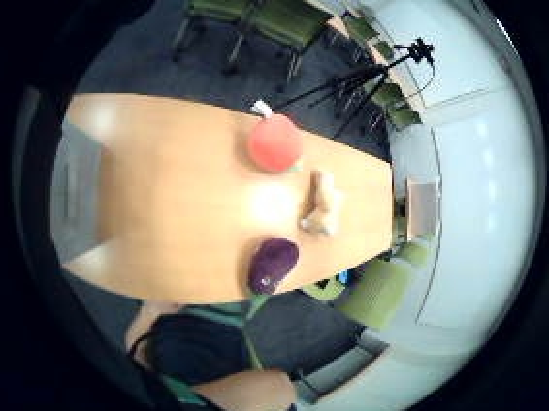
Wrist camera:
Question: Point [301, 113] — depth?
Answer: Approximately 1.230m

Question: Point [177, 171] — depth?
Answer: Approximately 0.263m

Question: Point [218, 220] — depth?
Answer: Approximately 0.304m

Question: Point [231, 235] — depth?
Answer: Approximately 0.318m

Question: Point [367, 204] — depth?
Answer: Approximately 0.540m

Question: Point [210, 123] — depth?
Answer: Approximately 0.285m

